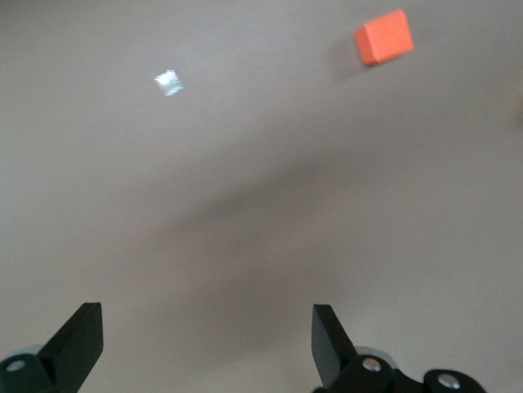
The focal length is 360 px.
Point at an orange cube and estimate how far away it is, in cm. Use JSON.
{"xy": [382, 38], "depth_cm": 44.9}
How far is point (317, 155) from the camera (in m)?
0.529
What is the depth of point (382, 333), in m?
0.596
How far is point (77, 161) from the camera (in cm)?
53.1
